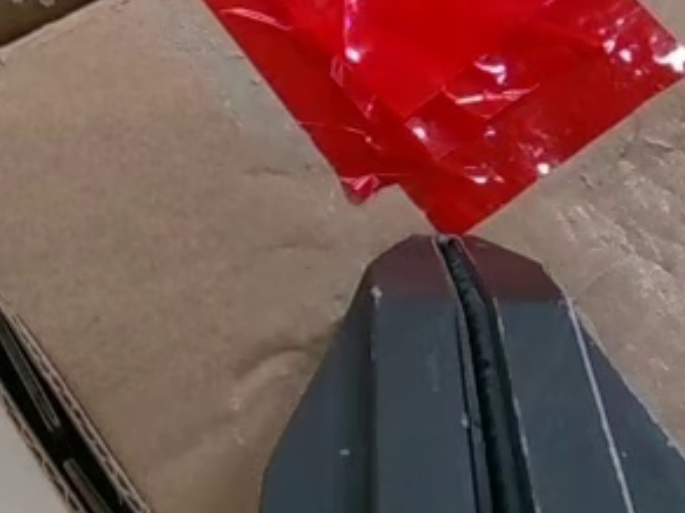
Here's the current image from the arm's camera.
the red tape near x=428, y=29/the surface at x=144, y=333 closer to camera = surface at x=144, y=333
depth of the surface at x=153, y=462 (inches) = 3.8
farther target (the surface at x=97, y=387, the surface at x=482, y=64) = surface at x=482, y=64
the surface at x=97, y=387 → the red tape near x=428, y=29 length (inches) = 2.5
